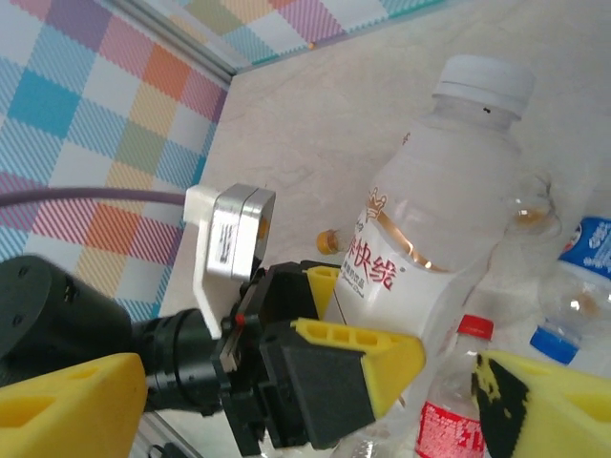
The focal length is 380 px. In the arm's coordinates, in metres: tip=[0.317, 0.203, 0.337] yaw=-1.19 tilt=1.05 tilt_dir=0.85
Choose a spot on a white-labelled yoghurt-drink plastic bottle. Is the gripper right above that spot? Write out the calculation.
White-labelled yoghurt-drink plastic bottle: at (430, 229)
Going straight down, the gripper lands at: (539, 388)
Offset right in the picture: about 0.011 m, after correcting for the viewing angle (in raw pixels, the point is left of the landing spot)
Offset up in the picture: about 0.062 m
Picture right, in the arm's axes = (cos(yaw), sin(yaw)) = (cos(-1.19), sin(-1.19)) = (0.372, -0.928)
Picture up, in the arm's axes = (-sin(yaw), cos(yaw)) = (0.928, 0.372)
Move = offset right * picture right + offset up * picture up = 0.011 * (0.372, -0.928) + 0.062 * (0.928, 0.372) = (0.062, 0.013) m
Goal = tip + move = (0.317, 0.203) + (0.062, 0.013) = (0.379, 0.216) m
Length of the move = sqrt(0.062^2 + 0.013^2) = 0.063 m
Lined up (within 0.02 m)? 0.063 >= 0.02, so no
